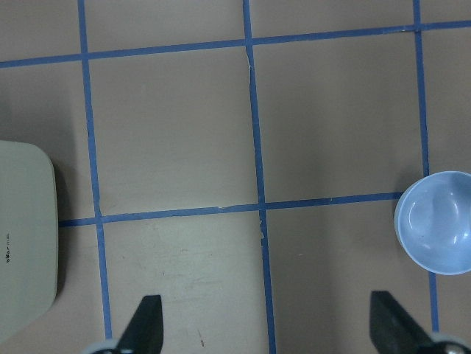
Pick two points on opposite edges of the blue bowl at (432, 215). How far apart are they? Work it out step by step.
Physical span ~ 12.5 cm
Edge pixels: (432, 174), (432, 271)
Span in the image = 271 - 174 = 97 px
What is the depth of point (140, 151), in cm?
49.8
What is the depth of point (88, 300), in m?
0.504
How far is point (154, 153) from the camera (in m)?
0.497
